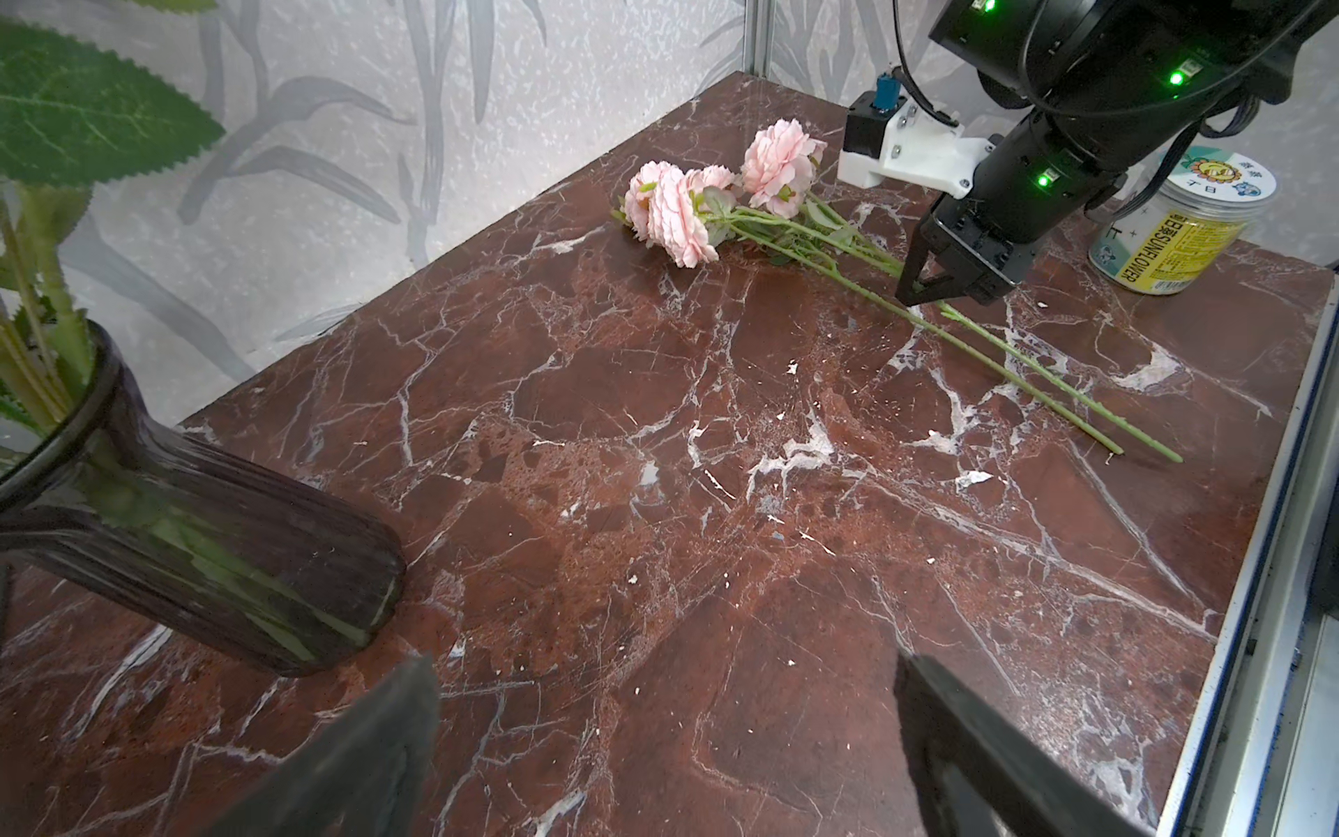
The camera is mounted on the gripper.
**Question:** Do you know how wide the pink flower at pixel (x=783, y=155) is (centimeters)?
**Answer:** That'd be about 6.5 cm.

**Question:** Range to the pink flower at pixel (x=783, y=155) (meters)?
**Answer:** About 0.414 m from the camera.

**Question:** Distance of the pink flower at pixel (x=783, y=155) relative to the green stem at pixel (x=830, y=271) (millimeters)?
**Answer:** ~113 mm

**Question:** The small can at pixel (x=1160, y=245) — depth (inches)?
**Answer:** I'd estimate 15.9 in.

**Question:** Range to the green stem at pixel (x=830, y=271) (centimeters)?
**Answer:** About 46.5 cm.

